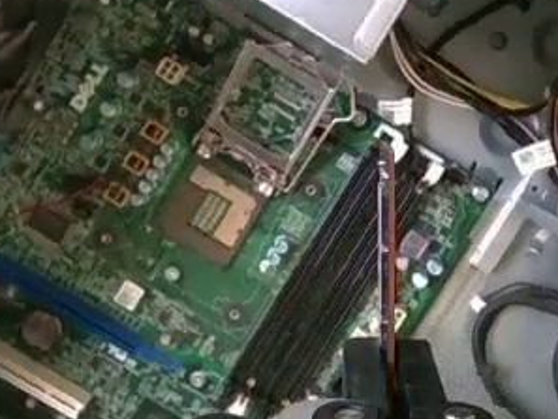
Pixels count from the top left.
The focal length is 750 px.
I'd like the distance from the camera to the point at (46,314). Tell me briefly.
Answer:
Close to 387 mm.
What is the distance between the camera and the point at (275,117)? Tell me briefly.
Answer:
370 mm from the camera.
What's the depth of the point at (49,357) in this frame? Tell me briefly.
Answer:
The depth is 395 mm.
depth from camera for the point at (115,130)
Tell me briefly.
Answer:
About 376 mm.
Along the viewing direction, how far away is the point at (504,269)? Tell me briefly.
Answer:
Its depth is about 388 mm.
